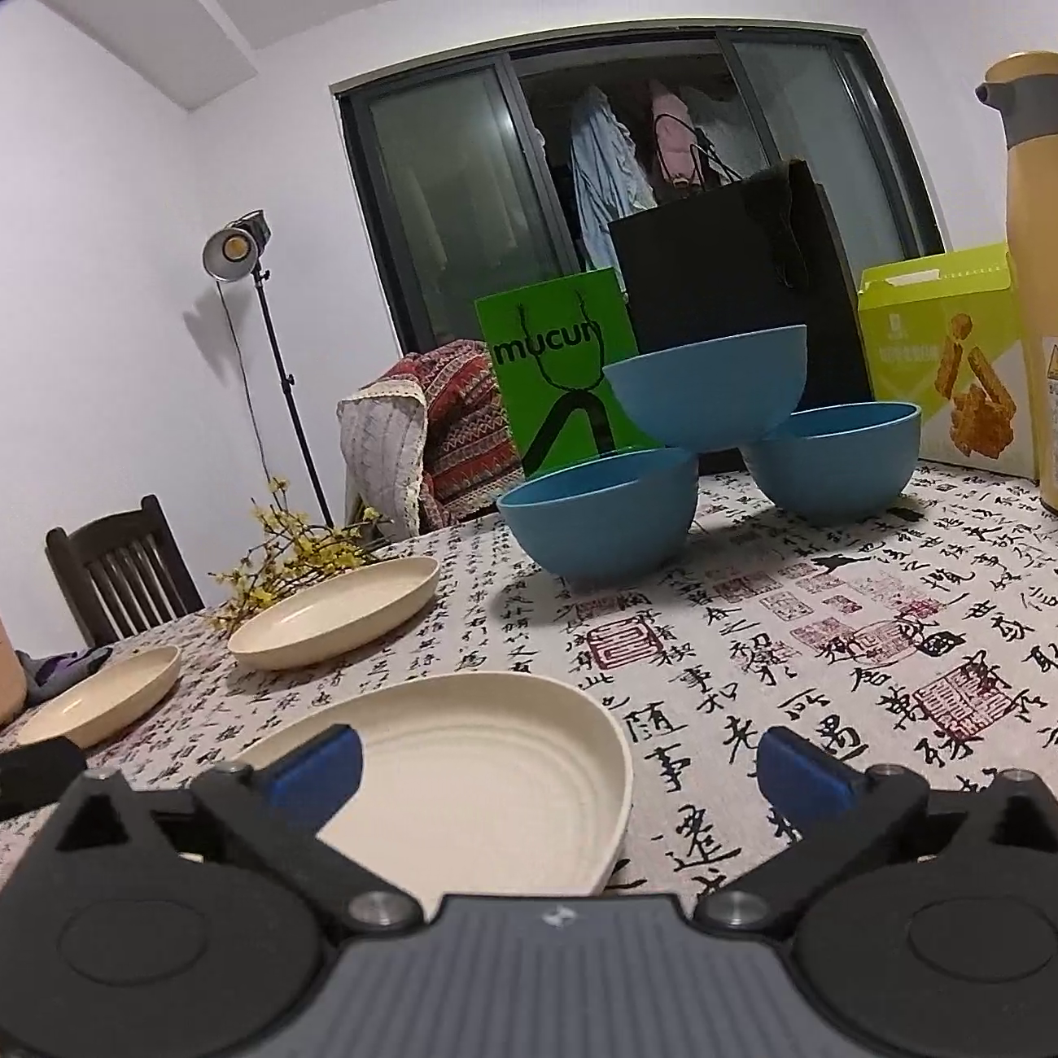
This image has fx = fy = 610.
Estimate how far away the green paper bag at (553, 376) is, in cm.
71.7
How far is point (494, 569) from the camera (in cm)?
55.0
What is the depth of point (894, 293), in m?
0.46
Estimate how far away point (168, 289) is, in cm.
142.8
